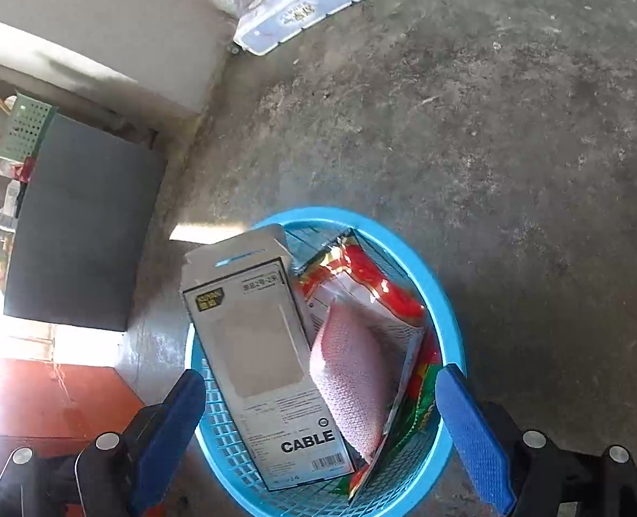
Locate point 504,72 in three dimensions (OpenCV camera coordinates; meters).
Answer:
(0.278, -0.288, 0.395)

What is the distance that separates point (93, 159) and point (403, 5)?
863mm

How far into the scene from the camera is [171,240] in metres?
0.810

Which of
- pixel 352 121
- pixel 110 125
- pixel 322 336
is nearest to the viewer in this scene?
pixel 322 336

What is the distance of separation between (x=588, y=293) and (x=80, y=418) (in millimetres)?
933

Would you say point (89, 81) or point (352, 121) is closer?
point (352, 121)

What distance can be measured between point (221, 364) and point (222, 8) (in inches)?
40.78

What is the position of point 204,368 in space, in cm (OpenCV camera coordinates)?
(-11.3, 10.7, 30.5)

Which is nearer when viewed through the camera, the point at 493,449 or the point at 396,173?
the point at 493,449

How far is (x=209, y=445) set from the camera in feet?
0.869

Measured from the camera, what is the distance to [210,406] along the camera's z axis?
0.293 m

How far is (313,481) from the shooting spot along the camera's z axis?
0.234 meters

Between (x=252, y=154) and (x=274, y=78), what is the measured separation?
0.705 ft

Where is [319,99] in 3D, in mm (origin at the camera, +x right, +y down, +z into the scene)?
(1, -312, 607)

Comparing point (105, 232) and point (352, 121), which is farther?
point (105, 232)

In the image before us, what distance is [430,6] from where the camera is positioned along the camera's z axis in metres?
0.503

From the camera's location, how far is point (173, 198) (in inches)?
33.85

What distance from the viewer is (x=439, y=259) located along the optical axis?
402mm

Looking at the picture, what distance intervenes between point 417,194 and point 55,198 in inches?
34.26

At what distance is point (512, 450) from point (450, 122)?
18.39 inches

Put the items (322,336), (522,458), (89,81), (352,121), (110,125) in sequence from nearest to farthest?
(522,458) → (322,336) → (352,121) → (89,81) → (110,125)

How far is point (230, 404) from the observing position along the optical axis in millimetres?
238

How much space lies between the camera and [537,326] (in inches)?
12.26
